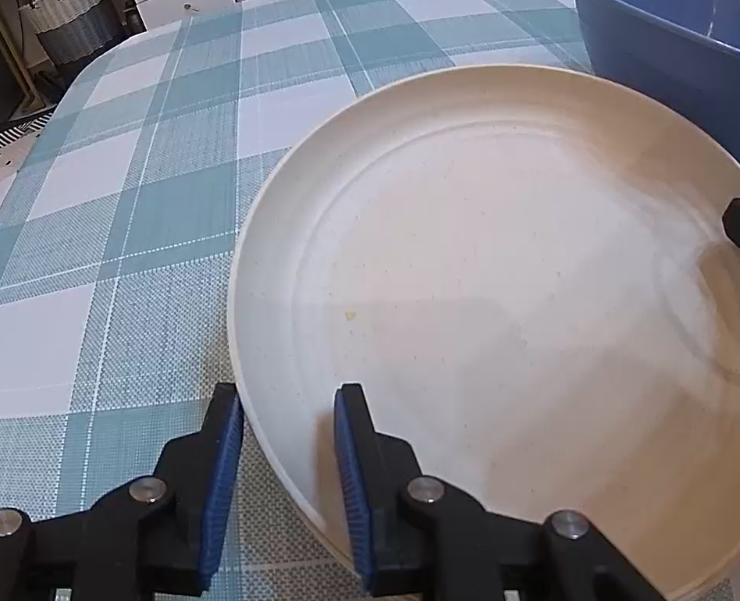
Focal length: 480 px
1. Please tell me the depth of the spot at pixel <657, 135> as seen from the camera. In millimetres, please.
It's 170 millimetres away.
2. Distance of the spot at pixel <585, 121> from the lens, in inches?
The camera is 7.4 inches from the spot at pixel <585, 121>.
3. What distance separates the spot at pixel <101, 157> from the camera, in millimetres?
About 277 millimetres.
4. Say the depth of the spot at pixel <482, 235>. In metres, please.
Around 0.174 metres.
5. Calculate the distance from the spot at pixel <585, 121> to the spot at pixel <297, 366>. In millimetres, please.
About 161 millimetres.
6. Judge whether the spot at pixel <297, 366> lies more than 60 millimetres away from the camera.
yes
